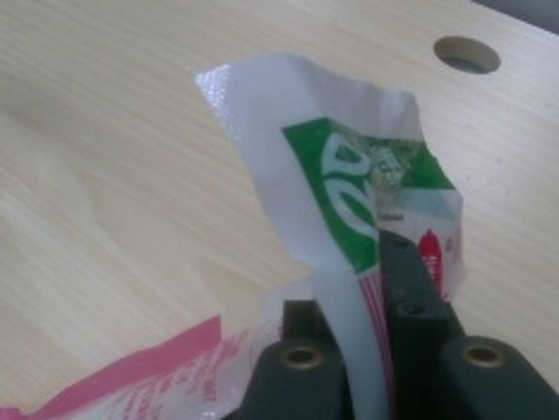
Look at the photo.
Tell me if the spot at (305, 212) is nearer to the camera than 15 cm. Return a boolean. True
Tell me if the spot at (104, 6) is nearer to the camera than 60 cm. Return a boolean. True
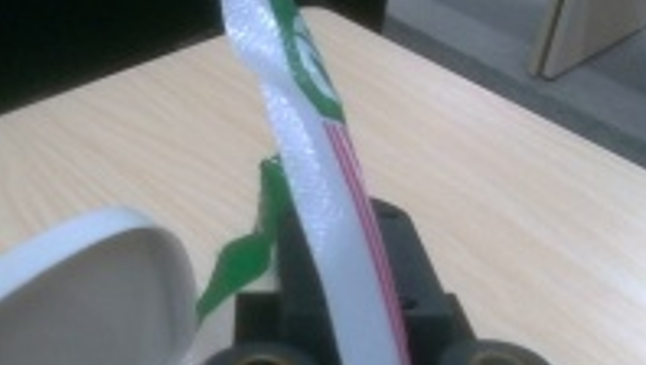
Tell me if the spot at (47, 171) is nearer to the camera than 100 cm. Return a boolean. True
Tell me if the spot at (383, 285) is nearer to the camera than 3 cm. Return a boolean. False
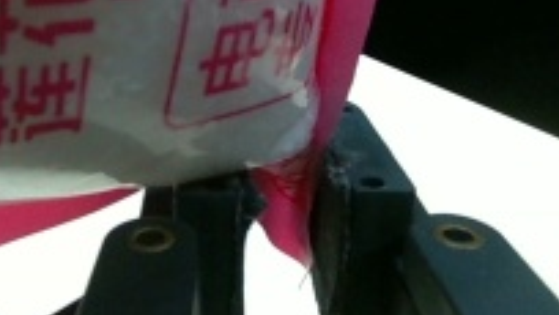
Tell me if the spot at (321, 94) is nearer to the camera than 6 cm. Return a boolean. False
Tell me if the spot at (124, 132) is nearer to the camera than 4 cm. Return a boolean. False
